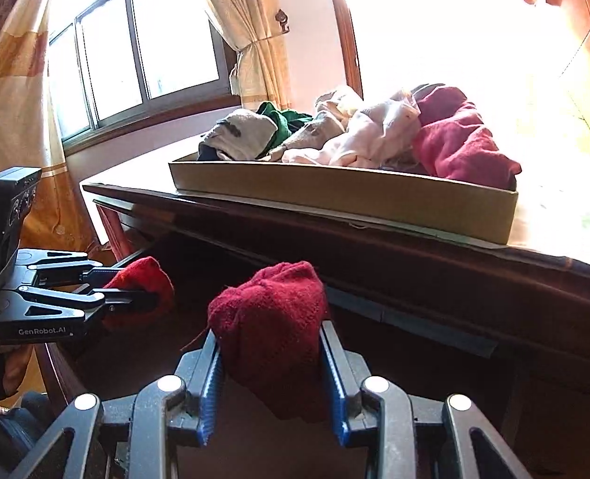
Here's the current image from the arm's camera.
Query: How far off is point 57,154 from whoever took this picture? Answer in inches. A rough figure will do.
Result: Looks like 55 in.
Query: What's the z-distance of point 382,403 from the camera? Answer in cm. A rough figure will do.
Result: The camera is 7 cm from point 382,403.
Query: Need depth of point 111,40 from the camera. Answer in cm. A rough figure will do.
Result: I'd say 124 cm.
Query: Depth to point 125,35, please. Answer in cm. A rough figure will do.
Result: Around 121 cm.
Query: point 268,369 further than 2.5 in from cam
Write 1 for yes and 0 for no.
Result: 1
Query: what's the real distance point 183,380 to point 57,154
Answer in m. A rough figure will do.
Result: I'd say 2.12 m.
